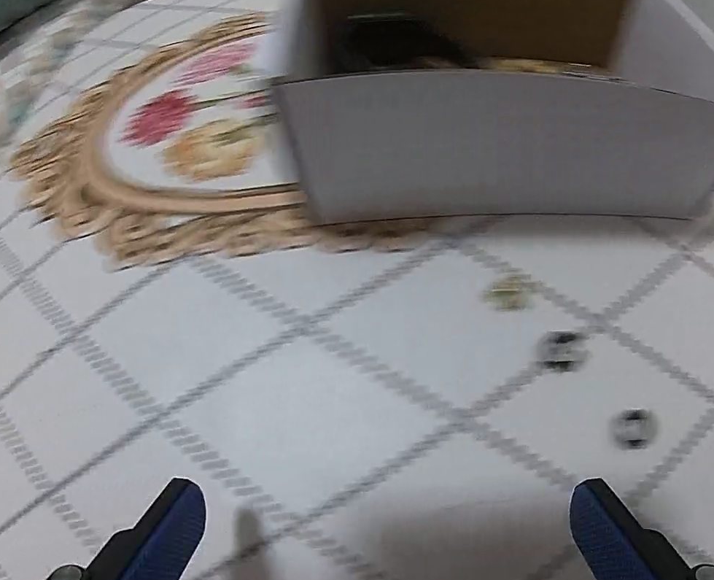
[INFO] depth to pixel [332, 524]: 0.127 metres
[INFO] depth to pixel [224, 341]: 0.160 metres
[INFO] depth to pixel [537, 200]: 0.165 metres
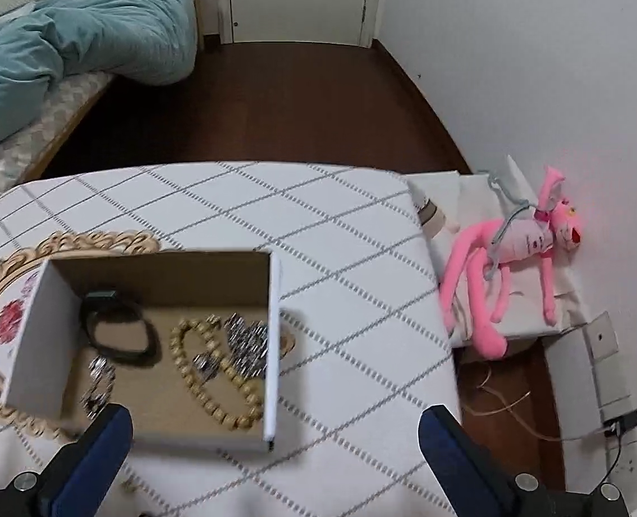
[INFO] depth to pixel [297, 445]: 0.213 metres
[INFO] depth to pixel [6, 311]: 0.239 metres
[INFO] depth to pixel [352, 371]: 0.251 metres
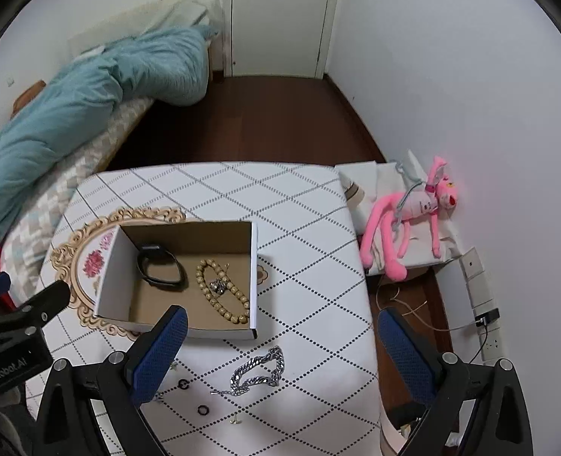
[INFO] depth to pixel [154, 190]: 0.366 metres
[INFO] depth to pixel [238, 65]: 1.743 metres
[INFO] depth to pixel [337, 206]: 0.369 metres
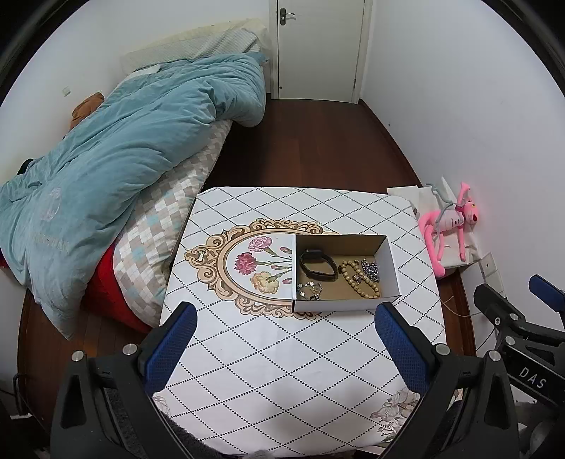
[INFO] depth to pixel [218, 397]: 0.277 metres
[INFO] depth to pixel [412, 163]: 1.172 metres
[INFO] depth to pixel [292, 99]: 1.912 metres
